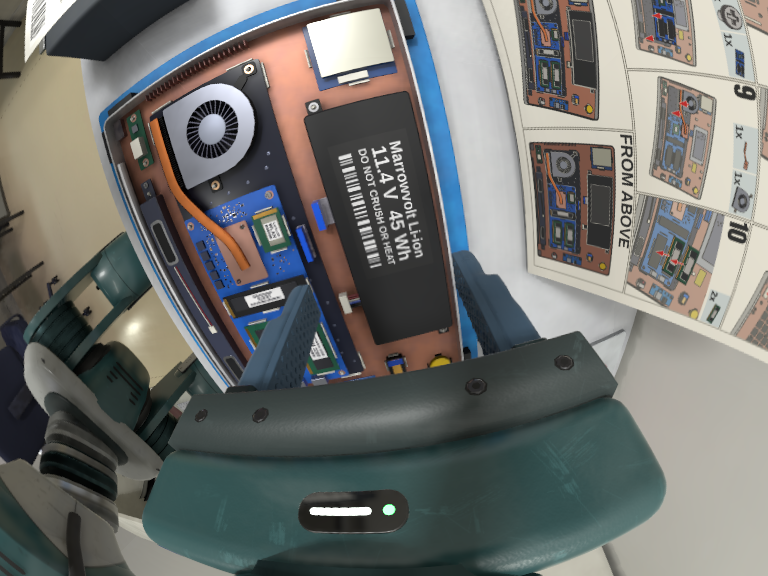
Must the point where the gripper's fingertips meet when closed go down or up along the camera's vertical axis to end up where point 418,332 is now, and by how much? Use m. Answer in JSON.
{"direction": "down", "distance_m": 0.040}

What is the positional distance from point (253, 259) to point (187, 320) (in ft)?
0.31

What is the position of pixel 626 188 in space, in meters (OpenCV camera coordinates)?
(0.161, -0.066, 0.140)

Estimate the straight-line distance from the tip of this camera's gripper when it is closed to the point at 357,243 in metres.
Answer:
0.06

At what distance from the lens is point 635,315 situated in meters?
0.31

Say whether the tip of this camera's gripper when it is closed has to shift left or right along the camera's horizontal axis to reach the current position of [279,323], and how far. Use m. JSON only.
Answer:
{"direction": "left", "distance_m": 0.045}

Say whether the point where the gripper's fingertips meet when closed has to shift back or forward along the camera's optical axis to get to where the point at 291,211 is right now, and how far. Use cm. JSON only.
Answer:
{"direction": "forward", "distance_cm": 4.6}

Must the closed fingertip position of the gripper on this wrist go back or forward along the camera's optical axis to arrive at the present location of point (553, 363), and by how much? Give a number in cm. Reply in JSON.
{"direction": "back", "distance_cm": 9.7}

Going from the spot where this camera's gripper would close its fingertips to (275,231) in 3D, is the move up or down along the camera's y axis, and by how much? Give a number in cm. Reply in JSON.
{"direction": "up", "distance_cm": 3.9}

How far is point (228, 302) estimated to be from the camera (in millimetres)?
222

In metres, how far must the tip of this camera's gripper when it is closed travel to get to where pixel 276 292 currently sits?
0.11

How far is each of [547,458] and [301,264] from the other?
20.5 centimetres

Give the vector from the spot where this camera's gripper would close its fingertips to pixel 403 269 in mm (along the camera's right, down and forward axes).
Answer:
(15, -12, 66)

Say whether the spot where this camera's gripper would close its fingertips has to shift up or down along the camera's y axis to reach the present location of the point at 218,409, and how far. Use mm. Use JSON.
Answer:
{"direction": "down", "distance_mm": 34}

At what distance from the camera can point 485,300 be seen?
0.338ft

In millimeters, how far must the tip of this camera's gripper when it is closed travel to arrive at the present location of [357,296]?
80

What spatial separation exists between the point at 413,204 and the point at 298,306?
0.11m

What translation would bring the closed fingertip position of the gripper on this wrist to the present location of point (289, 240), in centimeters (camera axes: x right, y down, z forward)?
(-6.8, -3.3, 5.0)

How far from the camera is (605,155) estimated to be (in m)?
0.14

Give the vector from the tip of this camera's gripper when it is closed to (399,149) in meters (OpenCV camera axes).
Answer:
(0.011, -0.088, 0.024)
